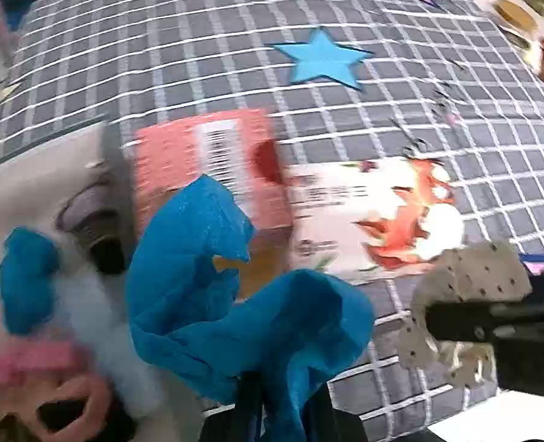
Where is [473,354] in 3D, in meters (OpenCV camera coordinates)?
(0.104, 0.064, 0.163)

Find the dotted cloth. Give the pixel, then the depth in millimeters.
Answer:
[467,295], 147 millimeters

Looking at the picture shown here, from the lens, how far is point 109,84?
16.19 inches

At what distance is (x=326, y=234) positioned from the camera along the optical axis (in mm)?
270

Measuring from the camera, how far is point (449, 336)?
14.9 centimetres

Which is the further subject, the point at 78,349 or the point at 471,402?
the point at 471,402

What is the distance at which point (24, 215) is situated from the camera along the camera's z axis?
0.321m

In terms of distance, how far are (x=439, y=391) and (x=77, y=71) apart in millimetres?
553

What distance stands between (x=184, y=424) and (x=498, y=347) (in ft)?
0.793

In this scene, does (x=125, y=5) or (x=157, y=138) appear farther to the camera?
(x=125, y=5)

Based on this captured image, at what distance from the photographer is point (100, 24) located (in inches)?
18.38

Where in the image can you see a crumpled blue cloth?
(229,301)

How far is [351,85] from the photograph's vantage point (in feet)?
1.394

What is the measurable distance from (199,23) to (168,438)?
0.496m

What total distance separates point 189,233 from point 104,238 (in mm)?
171

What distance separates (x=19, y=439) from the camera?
20.3cm

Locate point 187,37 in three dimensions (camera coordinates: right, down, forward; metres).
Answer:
(-0.112, -0.250, 0.451)

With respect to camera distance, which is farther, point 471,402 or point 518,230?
point 518,230

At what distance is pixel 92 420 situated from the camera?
206 mm
